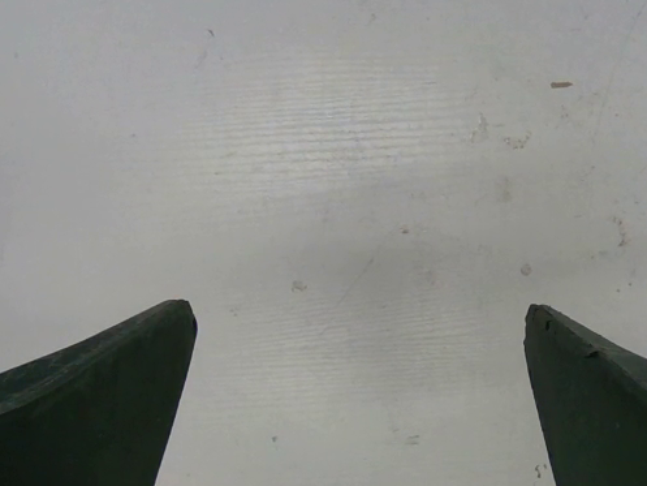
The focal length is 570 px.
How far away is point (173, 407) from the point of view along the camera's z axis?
0.137m

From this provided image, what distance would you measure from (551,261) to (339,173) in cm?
13.8

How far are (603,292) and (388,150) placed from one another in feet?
0.514

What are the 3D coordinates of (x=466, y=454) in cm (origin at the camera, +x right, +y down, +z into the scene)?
(9.1, 13.4, 34.8)

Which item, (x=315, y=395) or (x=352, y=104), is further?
(x=315, y=395)

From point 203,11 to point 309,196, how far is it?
120 millimetres

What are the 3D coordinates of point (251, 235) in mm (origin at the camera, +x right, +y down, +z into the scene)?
(-42, -5, 341)

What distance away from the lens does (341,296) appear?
0.342 meters

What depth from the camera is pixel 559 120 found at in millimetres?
319

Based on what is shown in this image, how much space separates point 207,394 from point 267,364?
42 mm

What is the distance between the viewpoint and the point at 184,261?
1.137 feet

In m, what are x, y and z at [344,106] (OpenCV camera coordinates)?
(0.013, -0.079, 0.328)

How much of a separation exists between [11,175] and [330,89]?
0.195 meters

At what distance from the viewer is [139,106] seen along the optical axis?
13.28 inches

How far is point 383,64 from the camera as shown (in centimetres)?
32.3

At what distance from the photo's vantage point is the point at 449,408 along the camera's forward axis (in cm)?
34.5

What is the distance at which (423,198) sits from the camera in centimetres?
33.0

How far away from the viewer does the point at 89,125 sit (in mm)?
341

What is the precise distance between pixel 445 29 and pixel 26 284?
29.2 cm

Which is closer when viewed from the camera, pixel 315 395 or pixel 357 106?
pixel 357 106
